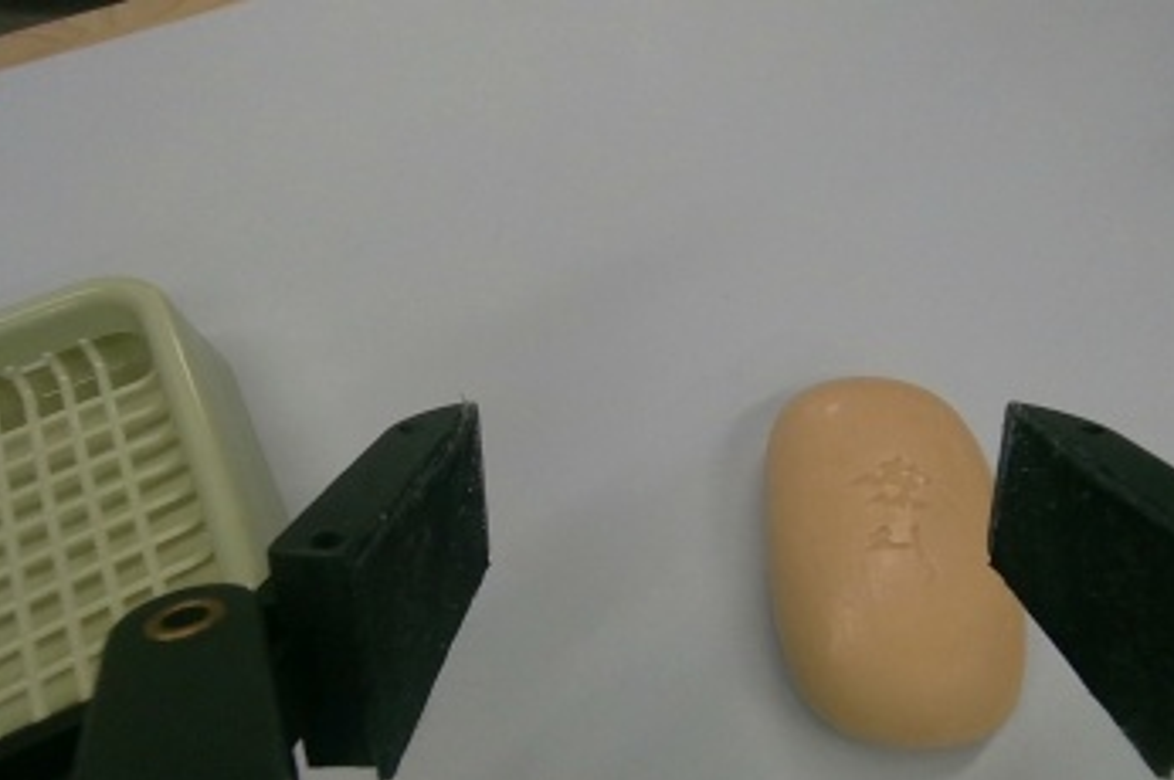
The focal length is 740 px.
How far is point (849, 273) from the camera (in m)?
0.242
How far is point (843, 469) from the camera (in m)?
0.174
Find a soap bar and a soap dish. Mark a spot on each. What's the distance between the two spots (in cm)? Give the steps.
Soap bar: at (890, 561), depth ≈ 16.1 cm
Soap dish: at (59, 510), depth ≈ 17.5 cm
Difference across the image ≈ 19.5 cm
Depth difference = 17.5 - 16.1 = 1.4 cm
Straight-line distance = √(difference across the image² + depth difference²) = √(19.5² + 1.4²) = 19.6 cm
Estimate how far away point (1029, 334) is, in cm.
22.9
